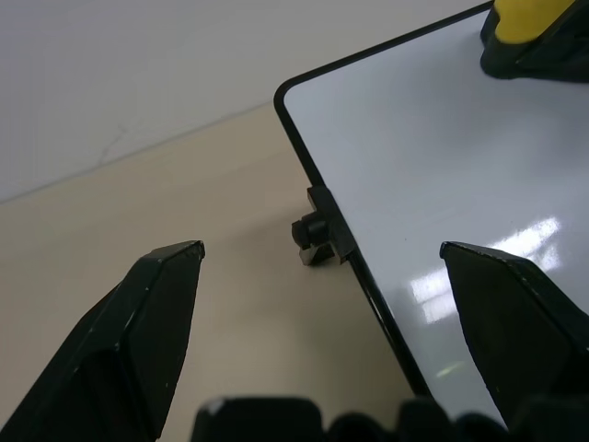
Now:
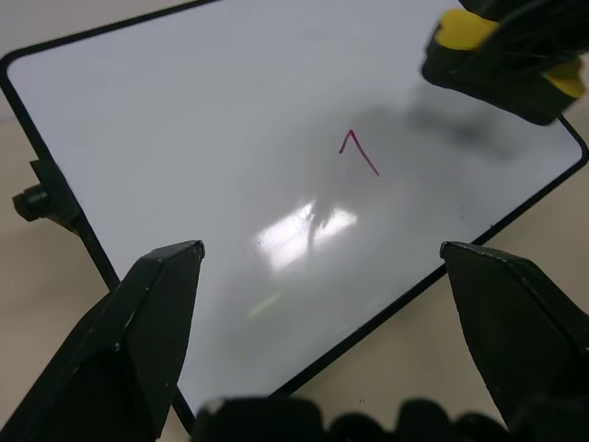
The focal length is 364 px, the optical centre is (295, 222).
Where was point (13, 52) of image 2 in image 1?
[288, 80]
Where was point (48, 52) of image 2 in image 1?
[317, 78]
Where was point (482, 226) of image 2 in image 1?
out of view
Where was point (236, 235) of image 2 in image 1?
hidden
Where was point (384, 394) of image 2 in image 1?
out of view
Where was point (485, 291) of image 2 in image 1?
on the gripper
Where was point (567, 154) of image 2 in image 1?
out of view
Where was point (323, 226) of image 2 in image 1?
out of view
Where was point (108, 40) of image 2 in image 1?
[371, 63]
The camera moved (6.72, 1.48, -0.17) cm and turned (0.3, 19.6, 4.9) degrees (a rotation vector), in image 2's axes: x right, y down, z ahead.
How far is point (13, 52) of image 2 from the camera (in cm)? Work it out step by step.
In image 1: (288, 80)
Lens distortion: too large to triangulate
Depth ≈ 17.4 cm
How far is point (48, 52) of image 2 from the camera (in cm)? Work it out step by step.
In image 1: (317, 78)
Lens distortion: small
With the camera's turn undone = (317, 78) rotated by (-0.3, -19.6, -4.9) degrees = (177, 78)
Shift in x = 177 − 48 = 129 px
Pixels from centre = 177 − 295 = -118 px
Depth = (focal length × move right − pixels from centre × move ahead) / shift = (364 × 6.72 − (-118) × (-0.17)) / 129 = (2446.08 − 20.06) / 129 = 2426.02 / 129 = 18.8 cm
